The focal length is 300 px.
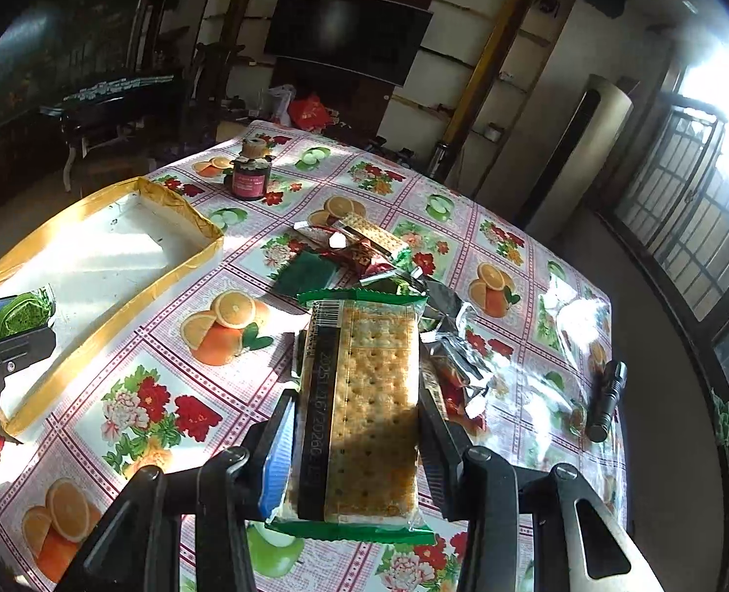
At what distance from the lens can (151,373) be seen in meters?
0.197

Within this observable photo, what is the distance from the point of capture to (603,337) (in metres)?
0.427

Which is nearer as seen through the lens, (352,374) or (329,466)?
(329,466)

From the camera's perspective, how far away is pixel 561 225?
1.748 m

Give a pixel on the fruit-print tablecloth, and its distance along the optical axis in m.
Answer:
(163, 379), 0.198 m

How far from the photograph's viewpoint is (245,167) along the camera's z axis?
1.225 feet

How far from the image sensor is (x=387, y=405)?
104mm

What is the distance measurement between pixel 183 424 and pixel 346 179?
0.434 metres

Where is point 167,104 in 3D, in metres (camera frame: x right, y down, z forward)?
(-1.121, -1.144, 1.218)

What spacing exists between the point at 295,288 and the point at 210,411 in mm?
152

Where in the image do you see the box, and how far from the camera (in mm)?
(114,300), 223 mm

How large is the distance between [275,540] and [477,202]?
7.591 ft

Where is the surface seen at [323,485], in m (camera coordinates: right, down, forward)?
(-0.013, 0.062, 0.084)

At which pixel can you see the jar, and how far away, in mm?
(250, 178), 383 mm

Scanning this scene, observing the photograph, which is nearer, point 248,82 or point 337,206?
point 337,206

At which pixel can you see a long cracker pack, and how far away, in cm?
[365,403], 10.4 cm

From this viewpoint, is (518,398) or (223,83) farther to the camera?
(223,83)

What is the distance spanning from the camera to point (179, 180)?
0.390 meters

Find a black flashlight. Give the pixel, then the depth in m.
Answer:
(606, 401), 0.311 m

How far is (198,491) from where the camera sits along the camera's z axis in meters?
0.053

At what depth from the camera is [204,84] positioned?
1.118 meters

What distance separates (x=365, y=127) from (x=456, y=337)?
232.1 cm
